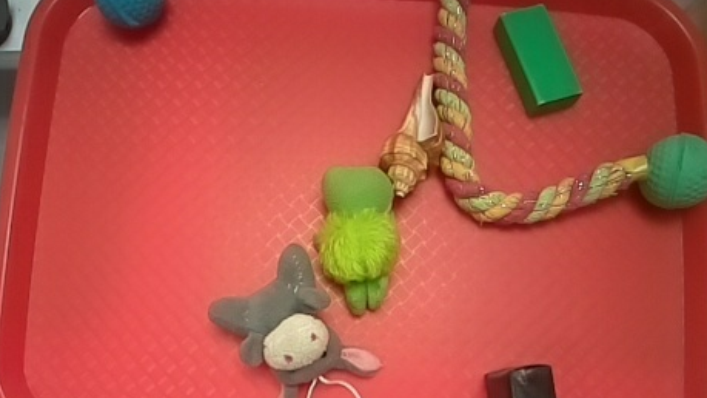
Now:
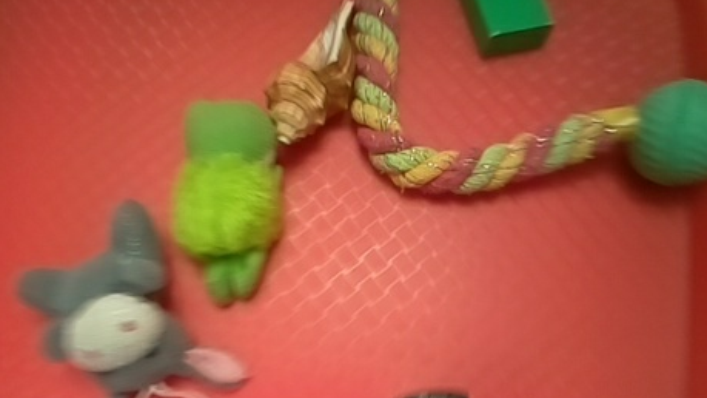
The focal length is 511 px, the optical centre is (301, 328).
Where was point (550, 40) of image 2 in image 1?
[579, 101]
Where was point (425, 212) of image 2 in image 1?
[497, 237]
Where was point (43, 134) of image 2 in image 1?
[198, 190]
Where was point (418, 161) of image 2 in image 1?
[494, 203]
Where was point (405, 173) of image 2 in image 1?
[485, 212]
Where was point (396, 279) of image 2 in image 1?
[481, 288]
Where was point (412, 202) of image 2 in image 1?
[487, 231]
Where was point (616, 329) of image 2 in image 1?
[637, 314]
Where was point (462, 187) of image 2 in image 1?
[525, 220]
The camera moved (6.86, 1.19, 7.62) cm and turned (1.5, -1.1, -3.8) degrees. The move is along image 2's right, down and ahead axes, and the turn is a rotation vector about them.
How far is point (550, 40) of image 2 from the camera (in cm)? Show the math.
In image 1: (579, 101)
Lens distortion: too large to triangulate
Depth ≈ 22.0 cm
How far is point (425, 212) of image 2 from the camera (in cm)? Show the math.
In image 1: (497, 237)
Lens distortion: small
Without the rotation = (497, 237) rotated by (-1.5, 1.1, 3.8) degrees = (513, 264)
Shift in x = 513 - 425 = 88 px
Pixels from centre = 513 - 301 = 212 px
Depth = (focal length · move right - pixels from centre · move ahead) / shift = (511 · 6.86 - 212 · 7.62) / 88 = (3505.46 - 1615.44) / 88 = 1890.02 / 88 = 21.5 cm
